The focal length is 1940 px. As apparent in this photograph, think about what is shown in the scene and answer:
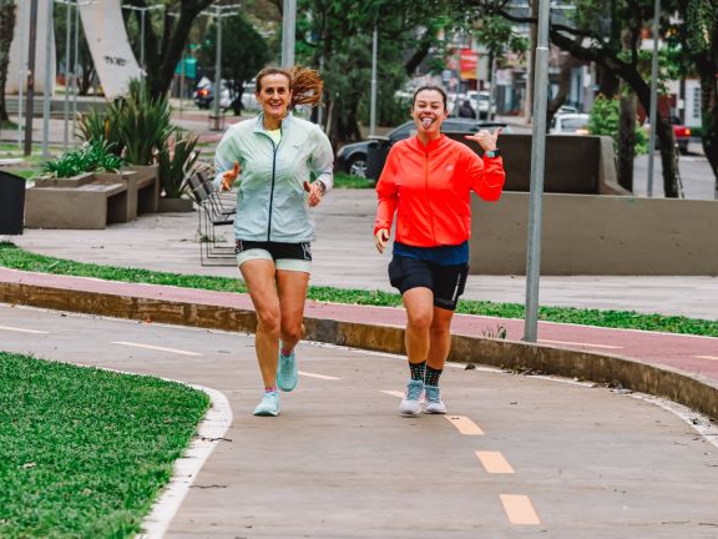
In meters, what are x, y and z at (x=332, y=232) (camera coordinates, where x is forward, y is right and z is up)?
(30.09, -0.42, 0.57)

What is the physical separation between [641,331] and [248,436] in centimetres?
683

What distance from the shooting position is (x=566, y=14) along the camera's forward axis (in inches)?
2345

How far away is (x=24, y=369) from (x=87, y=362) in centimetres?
155

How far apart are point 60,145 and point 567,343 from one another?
50.3 m

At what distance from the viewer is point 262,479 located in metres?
8.12

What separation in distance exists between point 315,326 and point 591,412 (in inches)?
197

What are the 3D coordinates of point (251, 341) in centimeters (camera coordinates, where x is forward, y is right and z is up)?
(1561, -87, -58)

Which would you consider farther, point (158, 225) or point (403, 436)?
point (158, 225)

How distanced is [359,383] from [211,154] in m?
46.4

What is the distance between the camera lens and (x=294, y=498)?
766 centimetres

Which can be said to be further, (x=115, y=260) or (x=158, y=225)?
(x=158, y=225)

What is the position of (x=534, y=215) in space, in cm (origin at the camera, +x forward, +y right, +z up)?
(1334, 121, 37)

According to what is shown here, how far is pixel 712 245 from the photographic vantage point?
22.4 meters

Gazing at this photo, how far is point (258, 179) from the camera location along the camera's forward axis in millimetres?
10172

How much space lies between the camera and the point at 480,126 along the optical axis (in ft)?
148

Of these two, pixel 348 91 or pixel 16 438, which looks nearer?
pixel 16 438

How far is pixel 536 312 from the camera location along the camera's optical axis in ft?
44.8

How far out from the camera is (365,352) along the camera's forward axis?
1498 cm

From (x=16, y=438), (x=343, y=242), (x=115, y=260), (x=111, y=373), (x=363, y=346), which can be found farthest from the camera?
(x=343, y=242)

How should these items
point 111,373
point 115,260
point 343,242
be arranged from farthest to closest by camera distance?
point 343,242 → point 115,260 → point 111,373

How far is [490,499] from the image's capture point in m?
7.72

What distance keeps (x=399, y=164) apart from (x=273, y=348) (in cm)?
120
